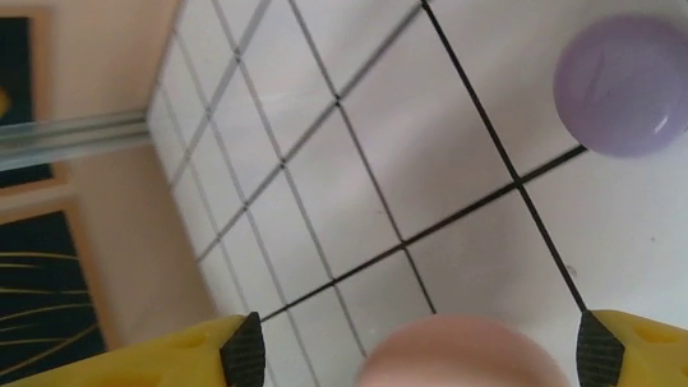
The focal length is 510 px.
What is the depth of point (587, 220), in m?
0.208
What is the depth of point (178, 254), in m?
0.654
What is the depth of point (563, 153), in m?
0.210
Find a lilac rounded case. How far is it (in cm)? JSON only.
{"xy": [627, 83], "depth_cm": 16.4}
